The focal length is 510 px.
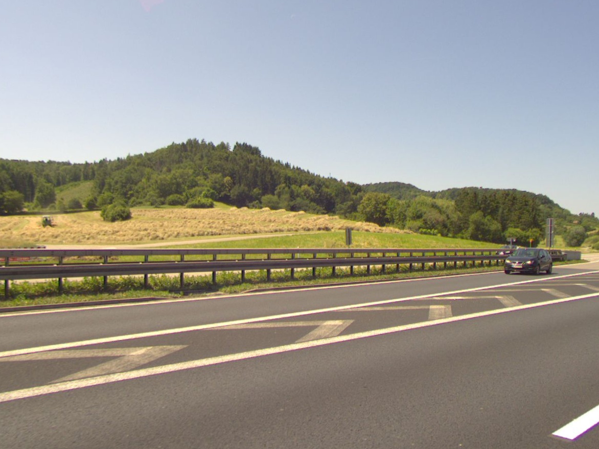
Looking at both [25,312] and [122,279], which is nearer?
[25,312]

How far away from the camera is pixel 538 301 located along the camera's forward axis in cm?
1415

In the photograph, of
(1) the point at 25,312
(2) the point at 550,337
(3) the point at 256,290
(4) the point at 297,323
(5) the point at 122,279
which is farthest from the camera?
(3) the point at 256,290

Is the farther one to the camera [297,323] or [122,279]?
[122,279]

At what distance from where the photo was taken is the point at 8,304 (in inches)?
430

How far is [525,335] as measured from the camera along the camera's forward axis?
8.69 m

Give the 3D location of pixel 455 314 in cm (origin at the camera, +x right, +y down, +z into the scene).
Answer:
(333, 187, 1116)

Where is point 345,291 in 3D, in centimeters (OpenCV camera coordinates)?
(142, 206, 1617)

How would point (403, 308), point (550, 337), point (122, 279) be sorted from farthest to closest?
point (122, 279) > point (403, 308) > point (550, 337)

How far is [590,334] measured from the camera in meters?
8.91

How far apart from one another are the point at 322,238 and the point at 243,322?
141 ft

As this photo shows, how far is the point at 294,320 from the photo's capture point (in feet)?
33.0

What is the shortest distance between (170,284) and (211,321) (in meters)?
6.55

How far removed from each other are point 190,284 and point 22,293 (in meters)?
5.66

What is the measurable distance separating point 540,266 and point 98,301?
23.7 metres

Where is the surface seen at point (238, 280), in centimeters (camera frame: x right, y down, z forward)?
(-218, 191, 1787)

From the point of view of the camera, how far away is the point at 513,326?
9737 mm

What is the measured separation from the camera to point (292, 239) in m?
49.8

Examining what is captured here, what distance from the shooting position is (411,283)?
19950mm

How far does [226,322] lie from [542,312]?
24.0ft

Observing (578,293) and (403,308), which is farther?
(578,293)

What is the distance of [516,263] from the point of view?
28148mm

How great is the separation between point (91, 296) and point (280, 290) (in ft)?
19.6
